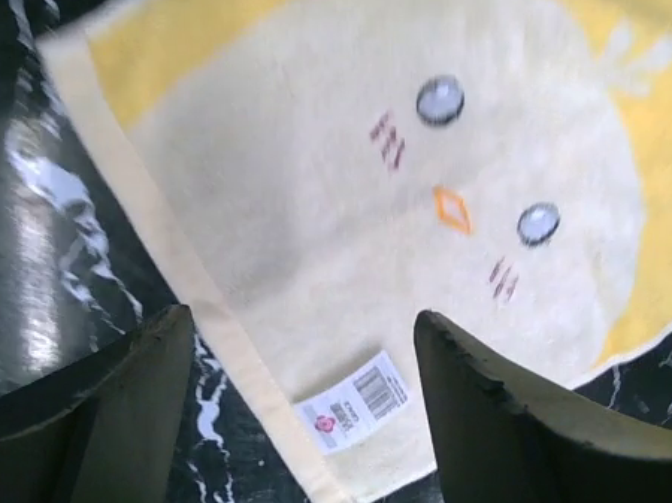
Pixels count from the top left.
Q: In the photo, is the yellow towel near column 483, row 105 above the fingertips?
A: Yes.
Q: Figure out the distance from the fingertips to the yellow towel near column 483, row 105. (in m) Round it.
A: 0.14 meters.
